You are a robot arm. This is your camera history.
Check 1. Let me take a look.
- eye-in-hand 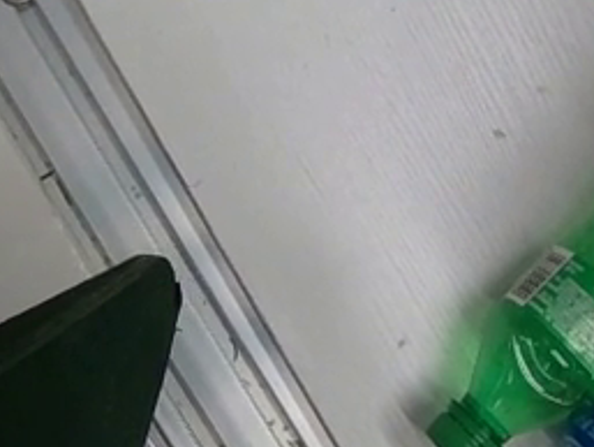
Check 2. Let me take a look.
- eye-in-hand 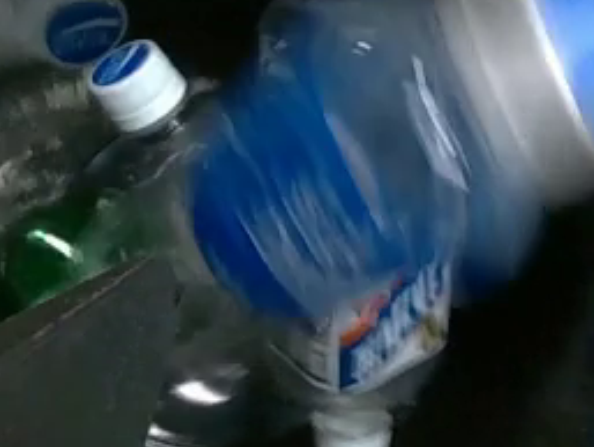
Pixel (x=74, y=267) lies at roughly 33.4 cm from the camera.
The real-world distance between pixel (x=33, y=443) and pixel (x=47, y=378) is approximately 0.8 cm.
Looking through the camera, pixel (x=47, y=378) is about 11.3 cm away.
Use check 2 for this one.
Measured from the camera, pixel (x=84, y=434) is 12.3 cm away.
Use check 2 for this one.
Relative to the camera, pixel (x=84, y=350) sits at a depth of 12.3 cm.
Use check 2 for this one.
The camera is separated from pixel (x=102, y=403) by 12.9 cm.
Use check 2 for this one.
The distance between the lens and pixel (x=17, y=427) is 10.7 cm.
